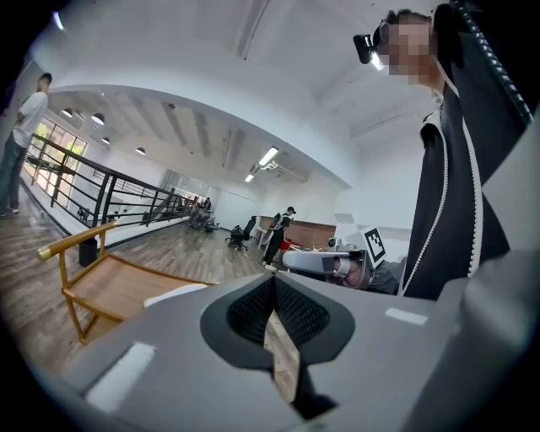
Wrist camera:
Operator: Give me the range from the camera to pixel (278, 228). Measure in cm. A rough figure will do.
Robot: 305cm
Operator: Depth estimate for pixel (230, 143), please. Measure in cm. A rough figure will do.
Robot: 417cm
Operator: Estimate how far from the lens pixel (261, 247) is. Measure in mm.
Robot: 5048mm
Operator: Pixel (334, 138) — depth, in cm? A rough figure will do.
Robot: 194cm
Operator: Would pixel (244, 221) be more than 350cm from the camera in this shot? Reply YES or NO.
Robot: YES
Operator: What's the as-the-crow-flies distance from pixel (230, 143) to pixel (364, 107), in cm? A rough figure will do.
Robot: 412cm
